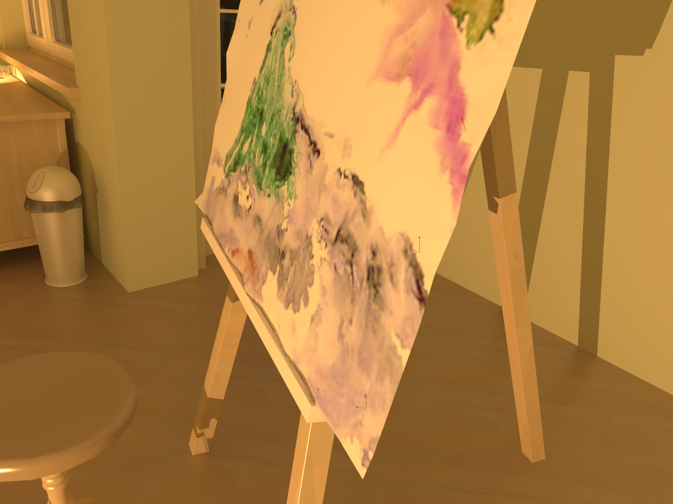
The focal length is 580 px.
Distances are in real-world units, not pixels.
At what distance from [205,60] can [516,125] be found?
4.66 ft

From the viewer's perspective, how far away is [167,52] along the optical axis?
2.36 m

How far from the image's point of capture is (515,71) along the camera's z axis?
2437mm

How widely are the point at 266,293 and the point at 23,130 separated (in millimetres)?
2090

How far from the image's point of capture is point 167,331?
93.0 inches

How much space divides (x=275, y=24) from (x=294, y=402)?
1273mm

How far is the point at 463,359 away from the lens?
2317mm

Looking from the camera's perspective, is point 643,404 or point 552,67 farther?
point 552,67

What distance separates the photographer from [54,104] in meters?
2.82

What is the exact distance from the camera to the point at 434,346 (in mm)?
2396

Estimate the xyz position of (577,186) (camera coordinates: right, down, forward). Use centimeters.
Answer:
(96, -26, 232)

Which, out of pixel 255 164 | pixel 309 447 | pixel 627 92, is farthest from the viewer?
pixel 627 92

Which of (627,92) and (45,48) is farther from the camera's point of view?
(45,48)

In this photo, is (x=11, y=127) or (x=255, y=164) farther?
(x=11, y=127)

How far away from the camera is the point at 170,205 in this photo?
2613 millimetres

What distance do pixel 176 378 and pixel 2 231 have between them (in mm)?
1296

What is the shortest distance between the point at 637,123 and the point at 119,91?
1955 mm

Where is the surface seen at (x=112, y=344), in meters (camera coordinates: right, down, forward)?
(-0.87, 0.36, 2.25)

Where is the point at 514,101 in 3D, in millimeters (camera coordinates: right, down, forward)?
(756, -639, 2469)

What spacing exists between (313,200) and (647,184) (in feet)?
5.40

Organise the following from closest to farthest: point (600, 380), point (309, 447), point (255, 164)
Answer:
1. point (309, 447)
2. point (255, 164)
3. point (600, 380)

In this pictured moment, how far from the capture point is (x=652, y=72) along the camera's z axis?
79.5 inches

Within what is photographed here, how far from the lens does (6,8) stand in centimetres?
359
